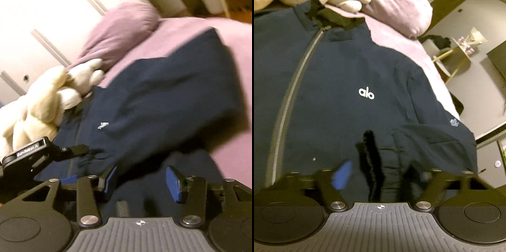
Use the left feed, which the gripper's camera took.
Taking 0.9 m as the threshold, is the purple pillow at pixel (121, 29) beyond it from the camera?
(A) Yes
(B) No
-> B
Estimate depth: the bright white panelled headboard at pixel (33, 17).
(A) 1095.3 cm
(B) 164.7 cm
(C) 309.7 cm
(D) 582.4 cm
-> B
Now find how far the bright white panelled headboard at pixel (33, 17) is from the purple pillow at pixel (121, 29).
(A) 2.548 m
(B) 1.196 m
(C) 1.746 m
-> C
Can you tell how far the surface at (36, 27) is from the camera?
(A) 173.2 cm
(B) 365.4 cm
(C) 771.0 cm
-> A
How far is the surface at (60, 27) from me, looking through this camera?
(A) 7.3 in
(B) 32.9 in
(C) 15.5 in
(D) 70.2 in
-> D
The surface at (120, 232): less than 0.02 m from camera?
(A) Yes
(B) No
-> B
